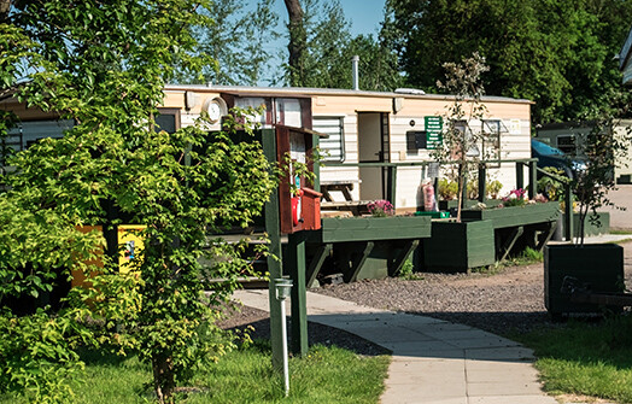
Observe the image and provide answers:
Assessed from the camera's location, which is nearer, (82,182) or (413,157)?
(82,182)

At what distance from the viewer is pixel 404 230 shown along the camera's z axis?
1605 cm

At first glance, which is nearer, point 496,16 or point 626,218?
point 626,218

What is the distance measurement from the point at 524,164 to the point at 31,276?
16854 millimetres

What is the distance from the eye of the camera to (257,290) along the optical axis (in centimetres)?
1525

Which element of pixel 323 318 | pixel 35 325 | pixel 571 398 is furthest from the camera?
pixel 323 318

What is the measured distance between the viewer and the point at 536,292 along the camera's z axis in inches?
579

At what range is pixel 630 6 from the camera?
42554 mm

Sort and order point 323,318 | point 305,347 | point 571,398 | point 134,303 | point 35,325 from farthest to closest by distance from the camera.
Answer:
point 323,318
point 305,347
point 571,398
point 134,303
point 35,325

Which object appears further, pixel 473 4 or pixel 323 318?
pixel 473 4

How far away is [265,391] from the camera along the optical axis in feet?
27.8

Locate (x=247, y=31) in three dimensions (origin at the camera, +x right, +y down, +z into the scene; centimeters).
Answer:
(-230, -578, 3555)

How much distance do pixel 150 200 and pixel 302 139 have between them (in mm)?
4498

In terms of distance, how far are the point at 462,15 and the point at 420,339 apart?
26697 mm

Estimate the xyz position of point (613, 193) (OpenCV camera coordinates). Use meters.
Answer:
(9.30, -0.27, 31.87)

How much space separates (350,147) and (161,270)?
12.9m

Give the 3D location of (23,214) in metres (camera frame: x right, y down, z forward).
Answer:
(-1.36, 0.06, 4.95)

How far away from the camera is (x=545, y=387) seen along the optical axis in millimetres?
8506

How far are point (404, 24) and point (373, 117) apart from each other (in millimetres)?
19810

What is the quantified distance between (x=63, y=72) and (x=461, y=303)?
806 centimetres

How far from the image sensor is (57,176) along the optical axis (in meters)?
5.50

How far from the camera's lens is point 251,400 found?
324 inches

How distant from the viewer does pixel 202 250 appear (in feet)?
22.8
